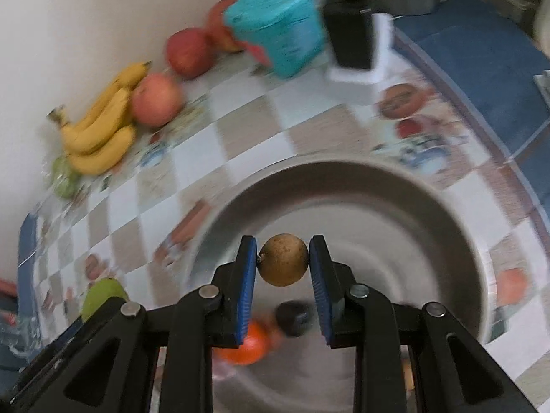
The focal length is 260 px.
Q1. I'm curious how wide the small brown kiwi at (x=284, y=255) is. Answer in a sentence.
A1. The real-world width of the small brown kiwi at (x=284, y=255) is close to 2.4 cm.

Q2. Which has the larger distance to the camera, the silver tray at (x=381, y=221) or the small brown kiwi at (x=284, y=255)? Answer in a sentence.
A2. As for the silver tray at (x=381, y=221) and the small brown kiwi at (x=284, y=255), the farther away is the silver tray.

